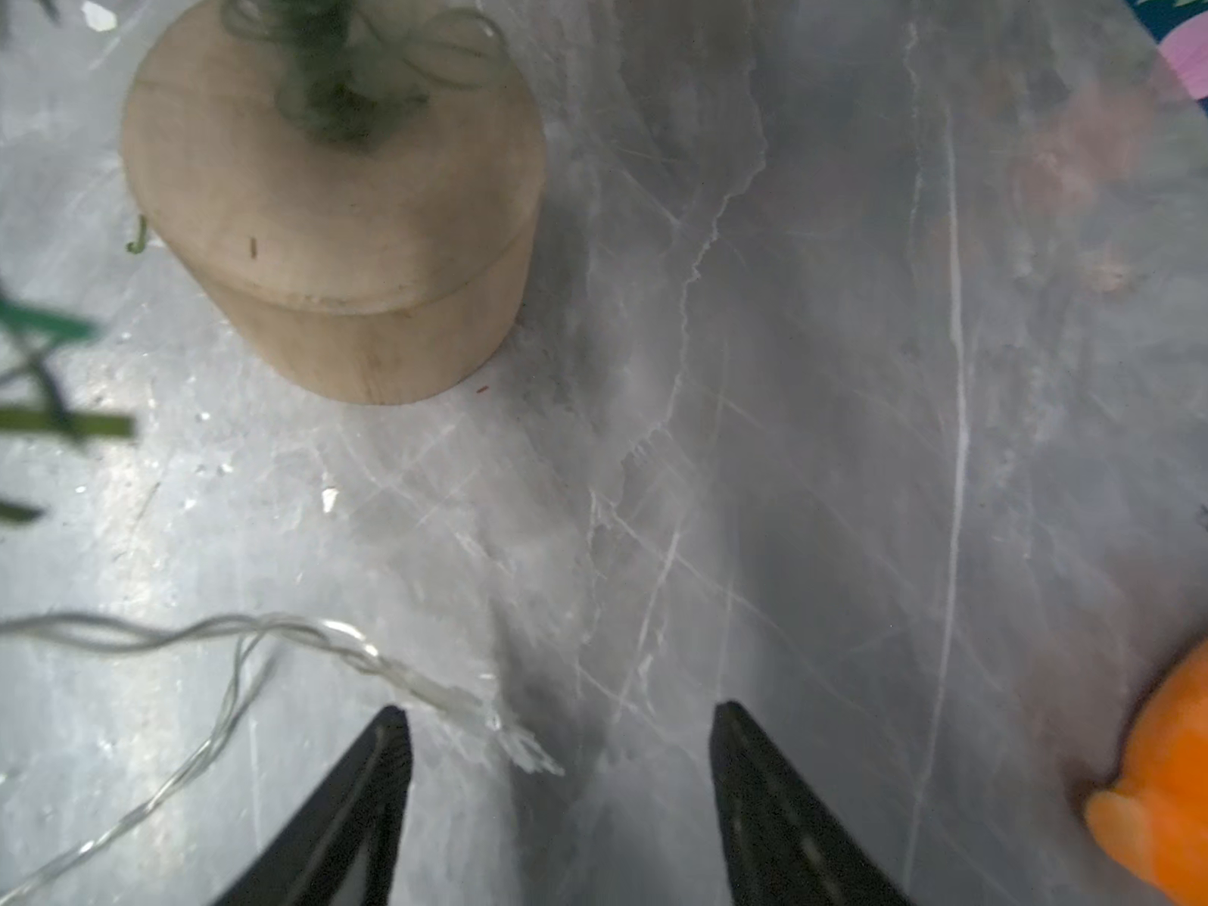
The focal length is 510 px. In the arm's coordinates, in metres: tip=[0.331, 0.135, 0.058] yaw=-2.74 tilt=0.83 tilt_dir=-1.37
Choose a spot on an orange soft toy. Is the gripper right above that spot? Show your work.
Orange soft toy: pixel (1146, 825)
Going straight down, the gripper lands at: (511, 699)
Error right in the picture ≈ 0.173 m
Error up in the picture ≈ -0.029 m
Picture right, in the arm's axes = (cos(yaw), sin(yaw)) = (cos(-2.74), sin(-2.74)) = (-0.920, -0.391)
Picture up, in the arm's axes = (-sin(yaw), cos(yaw)) = (0.391, -0.920)
Move = error right × picture right + error up × picture up = 0.173 × (-0.920, -0.391) + (-0.029) × (0.391, -0.920) = (-0.170, -0.041) m
Goal = tip + move = (0.331, 0.135) + (-0.170, -0.041) = (0.161, 0.094) m
Length of the move = √((-0.170)² + (-0.041)²) = 0.175 m
Lined up (within 0.02 m)? 0.175 ≥ 0.02, so no
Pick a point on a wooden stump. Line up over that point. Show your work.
Wooden stump: pixel (359, 254)
Going straight down, the gripper lands at: (511, 699)
Error right in the picture ≈ -0.045 m
Error up in the picture ≈ 0.089 m
Picture right, in the arm's axes = (cos(yaw), sin(yaw)) = (cos(-2.74), sin(-2.74)) = (-0.920, -0.391)
Picture up, in the arm's axes = (-sin(yaw), cos(yaw)) = (0.391, -0.920)
Move = error right × picture right + error up × picture up = -0.045 × (-0.920, -0.391) + 0.089 × (0.391, -0.920) = (0.076, -0.064) m
Goal = tip + move = (0.331, 0.135) + (0.076, -0.064) = (0.407, 0.071) m
Length of the move = √(0.076² + (-0.064)²) = 0.099 m
Lined up to begin with (within 0.02 m)? 0.099 ≥ 0.02, so no
